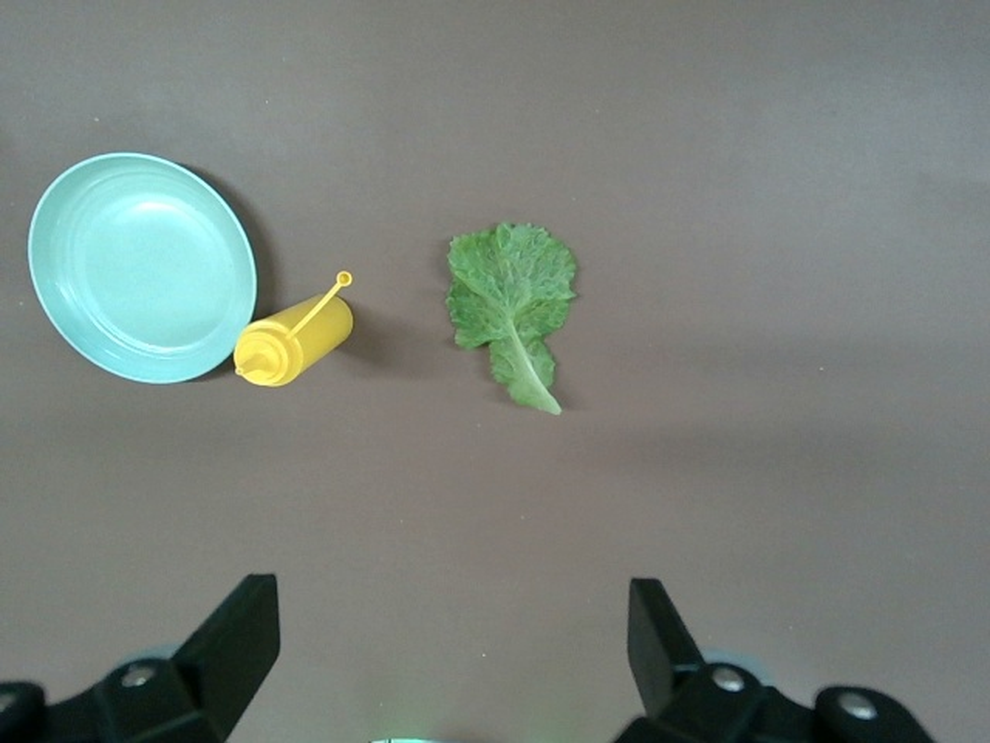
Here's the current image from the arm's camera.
Query: If the yellow squeeze bottle located at (x=283, y=344) were pushed to the left in the image, would it end up nearer the photo's centre? Answer in JSON.
Result: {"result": "no"}
Query: Exchanging the yellow squeeze bottle located at (x=283, y=344) with the green lettuce leaf, does the yellow squeeze bottle located at (x=283, y=344) travel toward the image's left or right side? Answer in JSON.
Result: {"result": "right"}
